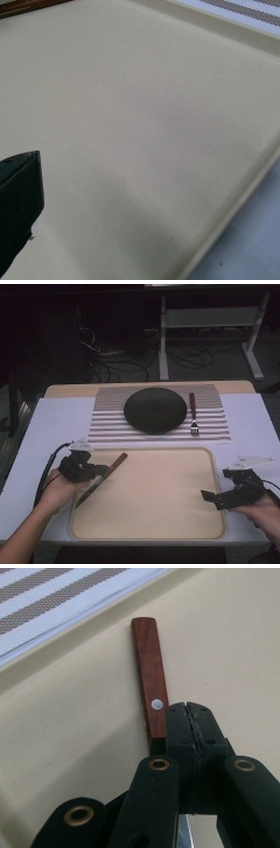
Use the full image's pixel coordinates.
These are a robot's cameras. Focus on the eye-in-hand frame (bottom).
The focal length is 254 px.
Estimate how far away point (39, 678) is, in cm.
14.1
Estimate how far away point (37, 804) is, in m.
0.117
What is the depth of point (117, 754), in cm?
13.2
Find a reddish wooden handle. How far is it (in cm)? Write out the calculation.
Position in the image: (149, 667)
Edge pixels: (140, 681), (164, 677)
Size in the image = sqrt((164 - 140)^2 + (681 - 677)^2) = 24 px
Actual size: about 1.4 cm
Distance from the camera = focal length * actual size / size in the image = 254 * 1.4 / 24 = 14.8 cm
